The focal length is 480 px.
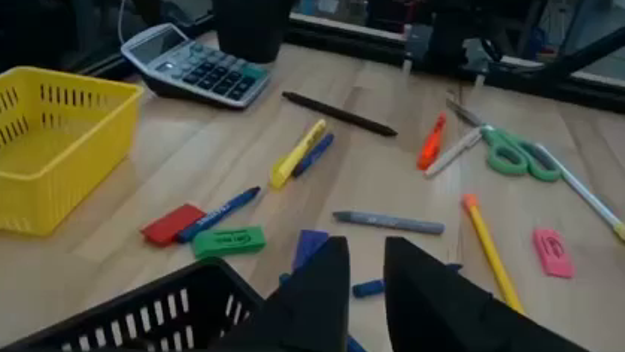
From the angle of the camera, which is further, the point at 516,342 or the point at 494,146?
the point at 494,146

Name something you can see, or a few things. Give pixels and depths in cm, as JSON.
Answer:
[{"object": "black bin", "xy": [172, 318], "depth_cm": 24.2}]

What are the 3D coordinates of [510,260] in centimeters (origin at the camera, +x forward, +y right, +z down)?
(36.3, 15.2, 6.4)

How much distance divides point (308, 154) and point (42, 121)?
0.236m

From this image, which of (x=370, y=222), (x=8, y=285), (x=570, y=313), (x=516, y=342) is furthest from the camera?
(x=370, y=222)

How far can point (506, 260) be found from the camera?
0.362m

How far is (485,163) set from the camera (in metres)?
0.492

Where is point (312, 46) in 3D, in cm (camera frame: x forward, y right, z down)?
(75.0, 0.1, -20.0)

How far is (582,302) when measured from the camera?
0.333m

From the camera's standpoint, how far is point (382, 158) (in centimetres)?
47.4

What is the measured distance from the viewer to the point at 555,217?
1.385 ft

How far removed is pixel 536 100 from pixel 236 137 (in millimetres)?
448

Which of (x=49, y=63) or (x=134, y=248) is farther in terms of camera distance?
(x=49, y=63)

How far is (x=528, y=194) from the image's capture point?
44.9 centimetres

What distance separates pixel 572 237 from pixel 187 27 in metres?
0.562

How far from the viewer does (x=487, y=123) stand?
1.910 feet

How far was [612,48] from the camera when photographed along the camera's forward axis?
0.644 metres

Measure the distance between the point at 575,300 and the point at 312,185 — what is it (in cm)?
22.0
